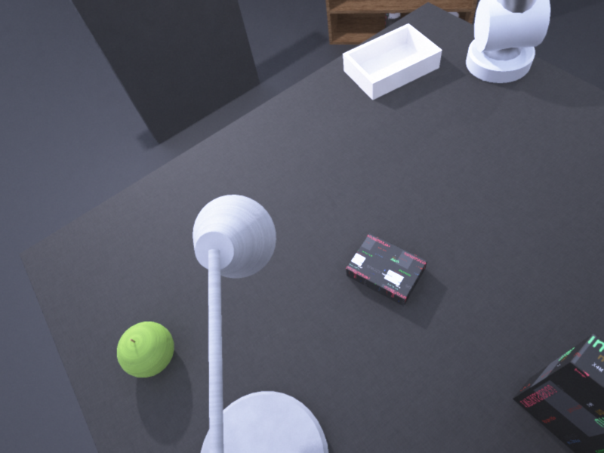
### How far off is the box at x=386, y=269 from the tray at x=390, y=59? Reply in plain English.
19.8 inches

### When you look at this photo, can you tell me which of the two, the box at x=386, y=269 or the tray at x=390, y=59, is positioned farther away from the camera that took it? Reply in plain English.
Farther: the tray

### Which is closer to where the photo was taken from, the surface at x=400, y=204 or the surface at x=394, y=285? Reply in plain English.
The surface at x=394, y=285 is the nearer one.

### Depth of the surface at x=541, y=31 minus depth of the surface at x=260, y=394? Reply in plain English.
7.1 inches, approximately.

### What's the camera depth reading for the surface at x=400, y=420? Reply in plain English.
That's 21.0 inches.

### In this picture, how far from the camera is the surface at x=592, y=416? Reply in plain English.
Its depth is about 16.0 inches.

